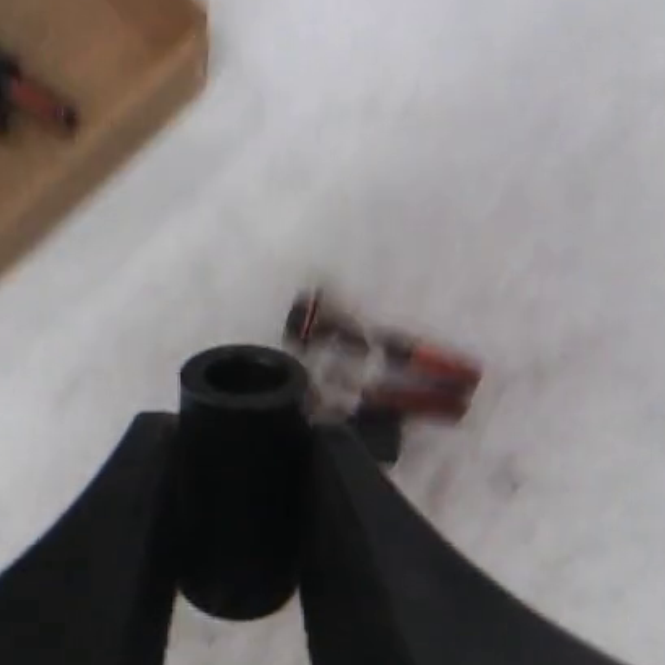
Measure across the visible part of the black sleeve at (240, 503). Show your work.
Actual size ≈ 3.7 cm
Opposite edges: (235, 620), (247, 346)
Apparent size = √((247 − 235)² + (620 − 346)²) = 274 px
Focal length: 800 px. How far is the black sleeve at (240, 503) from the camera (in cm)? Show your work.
Distance = focal length × actual size / apparent size = 800 × 3.7 / 274 = 10.8 cm
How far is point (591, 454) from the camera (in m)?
0.31
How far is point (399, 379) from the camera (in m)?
0.32
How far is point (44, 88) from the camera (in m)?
0.35
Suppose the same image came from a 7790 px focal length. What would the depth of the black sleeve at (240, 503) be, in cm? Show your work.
Distance = focal length × actual size / apparent size = 7790 × 3.7 / 274 = 105.2 cm
